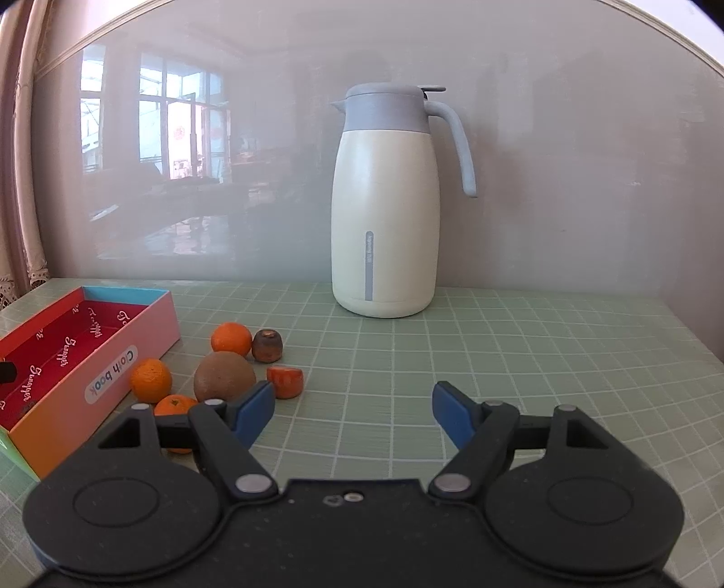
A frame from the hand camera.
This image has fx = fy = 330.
The distance from the camera to the spot at (221,46) is 37.7 cm.
The spot at (513,393) has a depth from the camera of 26.0 cm.
Between the spot at (561,57) and the spot at (206,553), the lens is nearest to the spot at (206,553).
The segment joining the spot at (477,43) and the spot at (75,240) has a length of 84.4 cm.
Judging by eye, the spot at (477,43) is 34.0 cm from the camera.
